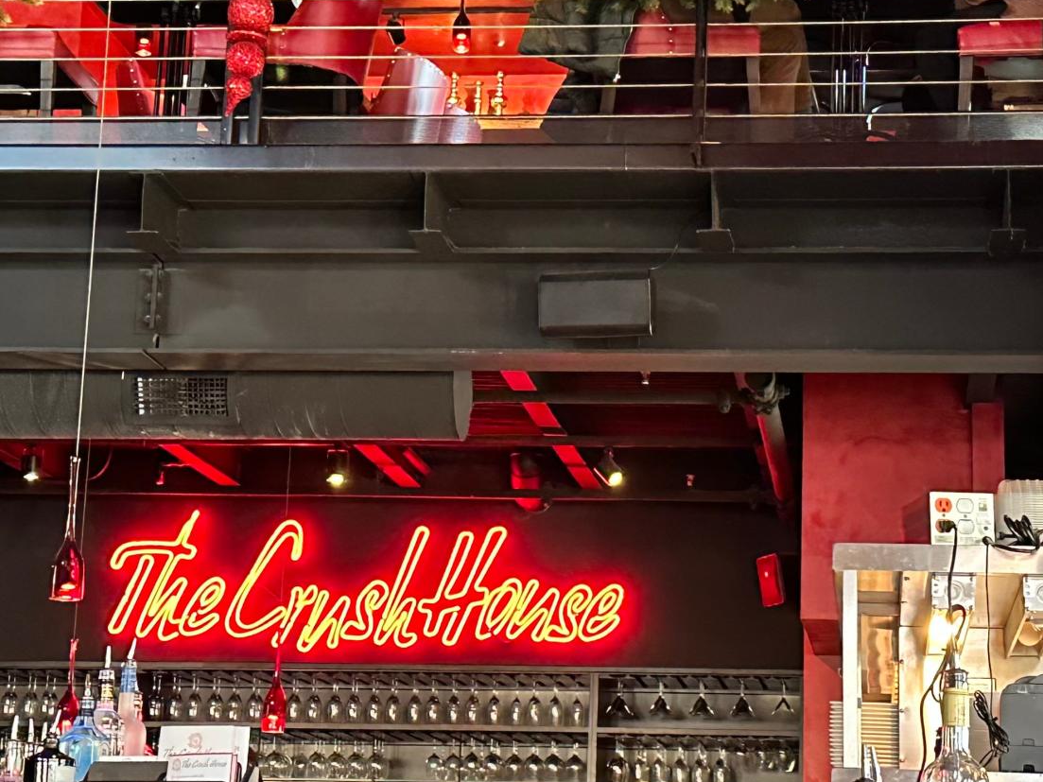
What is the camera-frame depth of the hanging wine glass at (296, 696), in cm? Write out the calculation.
Opposite edges: (293, 676), (296, 722)
Real size across the line of sight ≈ 29.8 cm
Size in pixels = √((296 - 293)² + (722 - 676)²) = 46 px
Focal length ≈ 1730 px
Depth = focal length · real size / size in pixels = 1730 · 29.8 / 46 = 1120.7 cm
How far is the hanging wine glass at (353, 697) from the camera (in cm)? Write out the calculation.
Opposite edges: (354, 677), (354, 722)
Real size across the line of sight ≈ 28.6 cm
Size in pixels = 722 - 677 = 45 px
Depth = focal length · real size / size in pixels = 1730 · 28.6 / 45 = 1099.5 cm
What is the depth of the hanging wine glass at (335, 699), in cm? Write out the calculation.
Opposite edges: (335, 682), (335, 722)
Real size across the line of sight ≈ 25.4 cm
Size in pixels = 722 - 682 = 40 px
Depth = focal length · real size / size in pixels = 1730 · 25.4 / 40 = 1098.5 cm
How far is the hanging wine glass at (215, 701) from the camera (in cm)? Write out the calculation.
Opposite edges: (216, 676), (215, 721)
Real size across the line of sight ≈ 28.5 cm
Size in pixels = √((216 - 215)² + (721 - 676)²) = 45 px
Depth = focal length · real size / size in pixels = 1730 · 28.5 / 45 = 1095.7 cm
